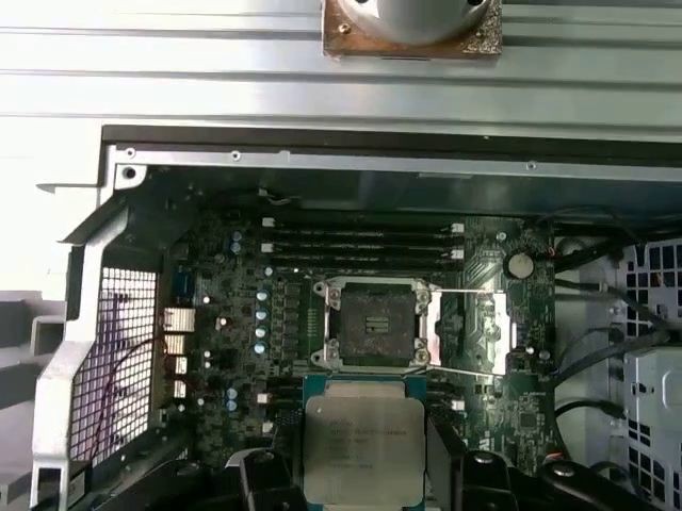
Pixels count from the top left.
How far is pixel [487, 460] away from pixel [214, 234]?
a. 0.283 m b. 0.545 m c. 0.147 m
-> a
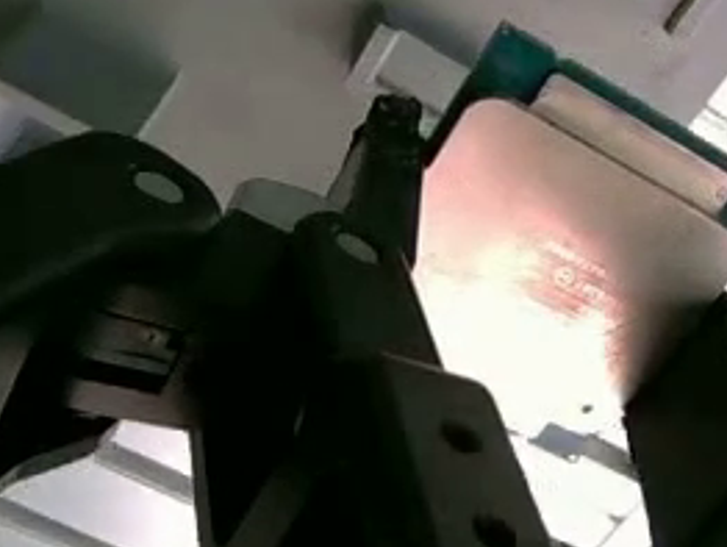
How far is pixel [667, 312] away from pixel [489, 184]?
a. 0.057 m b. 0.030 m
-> b
